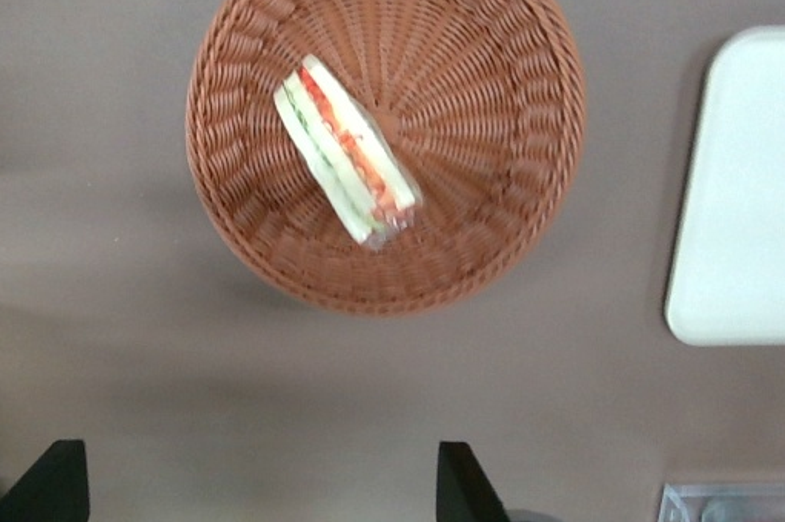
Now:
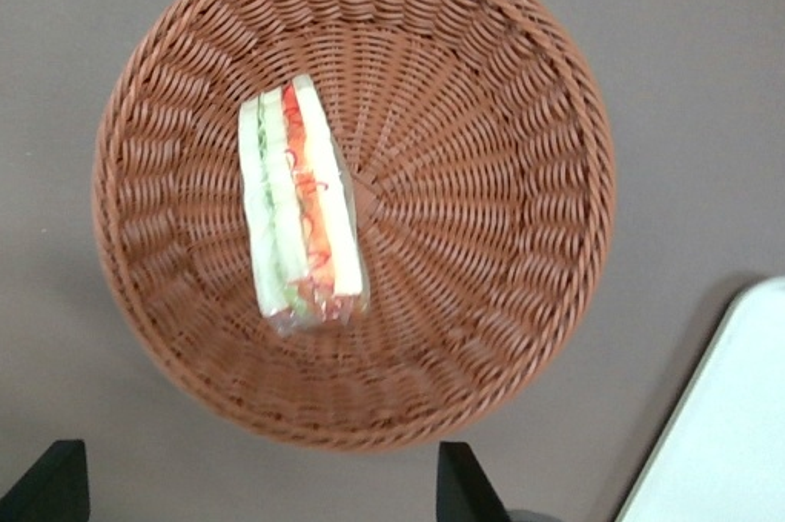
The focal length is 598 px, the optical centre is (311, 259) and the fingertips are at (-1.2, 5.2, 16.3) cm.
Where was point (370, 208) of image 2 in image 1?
[396, 126]
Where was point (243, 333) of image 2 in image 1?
[344, 253]
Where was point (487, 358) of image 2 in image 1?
[525, 197]
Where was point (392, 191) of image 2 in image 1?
[408, 107]
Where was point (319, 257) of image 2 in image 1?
[377, 190]
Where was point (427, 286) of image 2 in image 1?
[461, 163]
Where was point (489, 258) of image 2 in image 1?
[499, 123]
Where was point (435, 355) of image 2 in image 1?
[487, 210]
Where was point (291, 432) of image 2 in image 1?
[407, 305]
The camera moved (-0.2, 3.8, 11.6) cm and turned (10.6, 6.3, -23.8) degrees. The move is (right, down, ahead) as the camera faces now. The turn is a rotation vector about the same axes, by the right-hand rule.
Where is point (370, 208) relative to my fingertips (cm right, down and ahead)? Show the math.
Match in image 1: (396, 126)
Lens distortion: small
Corrected for the turn = (396, 126) rotated by (-10.6, -6.3, 23.8) degrees = (353, 267)
Parallax in y = 267 - 208 = 59 px
Pixels from centre = 267 - 259 = 8 px
Depth = (focal length * move down - pixels from centre * move ahead) / parallax = (598 * 3.8 - 8 * 11.6) / 59 = (2272.4 - 92.8) / 59 = 2179.6 / 59 = 36.9 cm
Right of the camera = (x - centre x) * depth / focal length = (370 - 311) * 36.9 / 598 = 3.6 cm
Down from the camera = (y - centre y) * depth / focal length = (208 - 259) * 36.9 / 598 = -3.1 cm
Offset = (right, down, depth) - fingertips = (3.6, -3.1, 36.9) - (-1.2, 5.2, 16.3) = (4.8, -8.3, 20.6) cm
Is that point where the fingertips would close? no
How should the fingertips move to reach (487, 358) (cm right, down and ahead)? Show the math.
Match in image 1: (525, 197)
Lens distortion: small
Corrected for the turn = (525, 197) rotated by (-10.6, -6.3, 23.8) degrees = (441, 382)
Parallax in x = 441 - 487 = -46 px
Pixels from centre = 441 - 311 = 130 px
Depth = (focal length * move right - pixels from centre * move ahead) / parallax = (598 * (-0.2) - 130 * 11.6) / (-46) = (-119.6 - 1508) / (-46) = -1627.6 / (-46) = 35.4 cm
Right of the camera = (x - centre x) * depth / focal length = (487 - 311) * 35.4 / 598 = 10.4 cm
Down from the camera = (y - centre y) * depth / focal length = (358 - 259) * 35.4 / 598 = 5.9 cm
Offset = (right, down, depth) - fingertips = (10.4, 5.9, 35.4) - (-1.2, 5.2, 16.3) = (11.6, 0.7, 19.1) cm
Is that point where the fingertips would close? no
